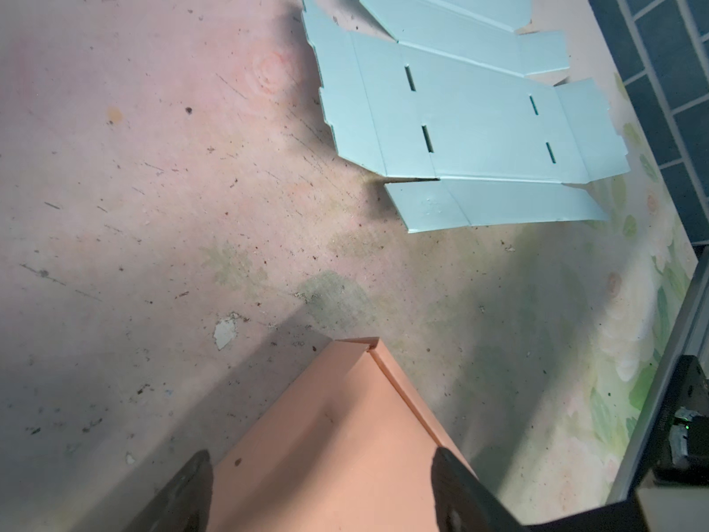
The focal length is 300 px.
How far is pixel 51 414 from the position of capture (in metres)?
0.100

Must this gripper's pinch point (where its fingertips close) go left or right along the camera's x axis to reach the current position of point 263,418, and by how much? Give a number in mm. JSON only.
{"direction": "left", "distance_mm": 34}

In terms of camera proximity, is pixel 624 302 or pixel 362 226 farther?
pixel 624 302

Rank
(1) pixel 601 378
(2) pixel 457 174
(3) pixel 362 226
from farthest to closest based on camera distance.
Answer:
(1) pixel 601 378 → (2) pixel 457 174 → (3) pixel 362 226

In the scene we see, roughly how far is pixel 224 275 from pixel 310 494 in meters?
0.098

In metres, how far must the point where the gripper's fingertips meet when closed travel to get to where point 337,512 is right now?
0.038

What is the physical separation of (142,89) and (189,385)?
134mm

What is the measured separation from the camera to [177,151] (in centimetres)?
14.2

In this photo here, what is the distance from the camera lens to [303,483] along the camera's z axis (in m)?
0.105

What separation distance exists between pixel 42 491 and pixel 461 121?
306mm

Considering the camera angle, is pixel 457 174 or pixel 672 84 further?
pixel 672 84

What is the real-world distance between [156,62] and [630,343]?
1.507 feet

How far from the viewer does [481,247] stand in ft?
0.803

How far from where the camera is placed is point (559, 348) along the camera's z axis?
0.899 feet

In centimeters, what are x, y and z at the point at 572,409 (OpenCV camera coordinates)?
(18.4, 11.6, 27.0)

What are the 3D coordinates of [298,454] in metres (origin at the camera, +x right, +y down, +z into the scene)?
(-0.022, 0.067, 0.107)

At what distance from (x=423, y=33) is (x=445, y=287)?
18.2cm

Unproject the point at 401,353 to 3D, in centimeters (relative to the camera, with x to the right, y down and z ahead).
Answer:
(2.8, 5.3, 19.0)

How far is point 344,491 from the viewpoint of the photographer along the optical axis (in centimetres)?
11.3

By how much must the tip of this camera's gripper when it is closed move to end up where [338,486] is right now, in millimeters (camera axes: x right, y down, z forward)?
(5, 23, 23)

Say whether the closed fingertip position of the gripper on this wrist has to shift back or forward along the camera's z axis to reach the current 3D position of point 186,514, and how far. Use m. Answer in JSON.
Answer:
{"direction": "back", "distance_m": 0.024}

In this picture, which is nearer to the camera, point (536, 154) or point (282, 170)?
point (282, 170)

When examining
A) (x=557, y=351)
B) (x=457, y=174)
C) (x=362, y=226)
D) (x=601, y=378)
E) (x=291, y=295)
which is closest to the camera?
(x=291, y=295)

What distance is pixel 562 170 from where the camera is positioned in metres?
0.296

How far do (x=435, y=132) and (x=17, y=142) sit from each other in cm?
22.7

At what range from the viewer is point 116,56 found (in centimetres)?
13.6

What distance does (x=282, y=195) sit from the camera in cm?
16.7
